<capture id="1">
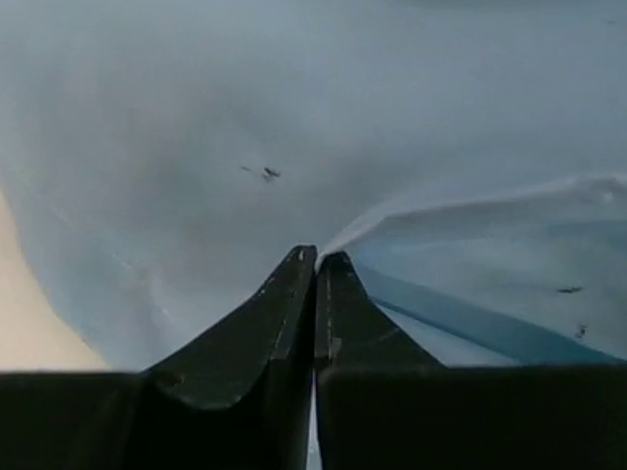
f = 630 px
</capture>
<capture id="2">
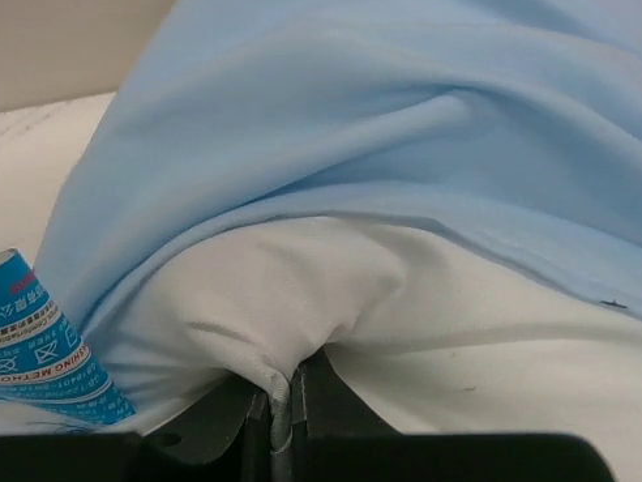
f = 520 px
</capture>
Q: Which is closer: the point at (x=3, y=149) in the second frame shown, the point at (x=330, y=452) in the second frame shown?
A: point at (x=330, y=452) in the second frame shown
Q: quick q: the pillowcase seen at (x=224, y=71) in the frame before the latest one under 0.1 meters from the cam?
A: No
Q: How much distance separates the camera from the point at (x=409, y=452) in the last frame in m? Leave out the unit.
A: 0.032
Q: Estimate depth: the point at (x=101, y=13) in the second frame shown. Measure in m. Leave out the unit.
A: 0.475
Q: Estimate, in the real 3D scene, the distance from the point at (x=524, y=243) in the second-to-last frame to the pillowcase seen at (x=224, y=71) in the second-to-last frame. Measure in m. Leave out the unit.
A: 0.103
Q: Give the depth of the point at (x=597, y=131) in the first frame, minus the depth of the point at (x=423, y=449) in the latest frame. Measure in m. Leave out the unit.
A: 0.143
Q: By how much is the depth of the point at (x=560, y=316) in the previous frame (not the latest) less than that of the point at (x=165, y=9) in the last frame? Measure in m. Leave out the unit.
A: 0.297
